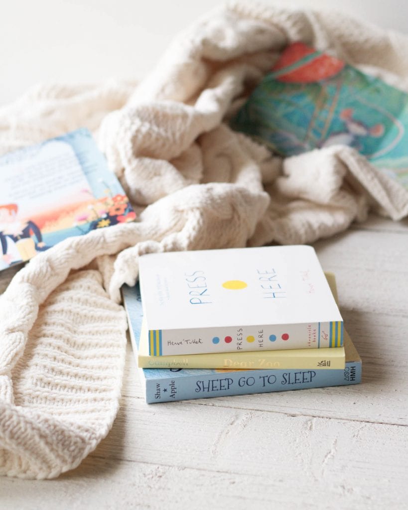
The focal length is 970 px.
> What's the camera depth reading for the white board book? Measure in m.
Around 0.816m
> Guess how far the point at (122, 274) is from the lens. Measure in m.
Around 0.884m
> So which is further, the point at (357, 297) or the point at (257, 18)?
The point at (257, 18)
